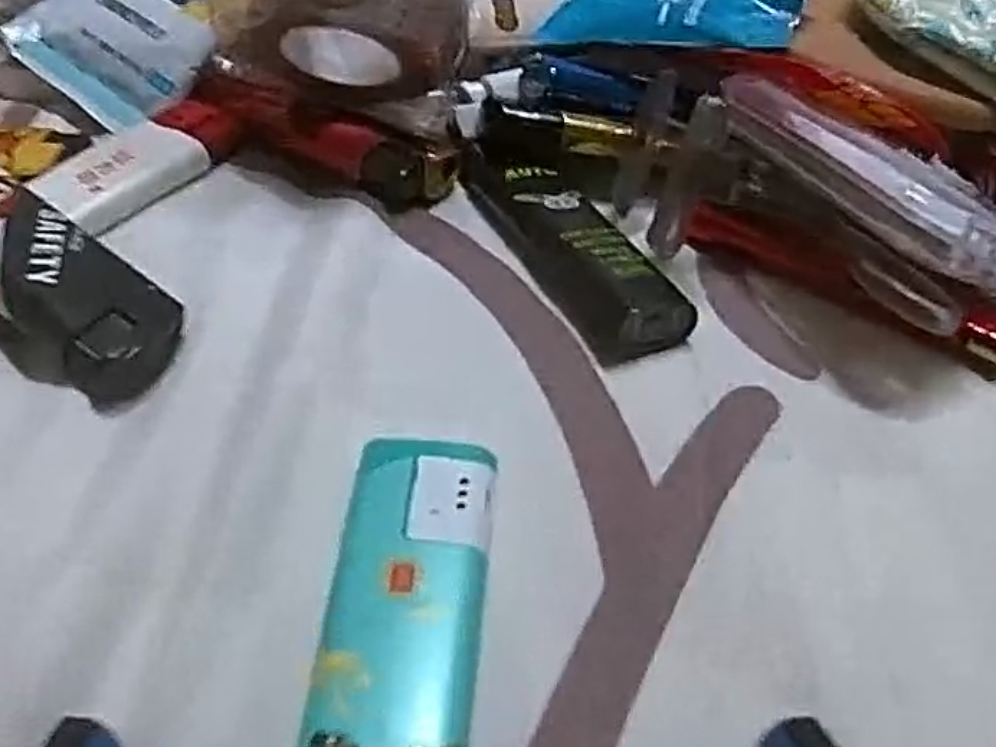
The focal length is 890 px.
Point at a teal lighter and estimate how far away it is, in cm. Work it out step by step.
Pixel: (385, 716)
Opposite edges: (303, 705), (470, 728)
Size in pixels = sqrt((470 - 303)^2 + (728 - 705)^2) = 169 px
Physical size: about 2.1 cm
Depth = focal length * physical size / size in pixels = 890 * 2.1 / 169 = 11.1 cm
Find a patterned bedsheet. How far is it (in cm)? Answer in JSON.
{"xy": [7, 603], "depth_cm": 12.0}
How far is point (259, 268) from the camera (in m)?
0.173
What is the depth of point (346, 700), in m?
0.109
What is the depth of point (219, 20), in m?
0.201
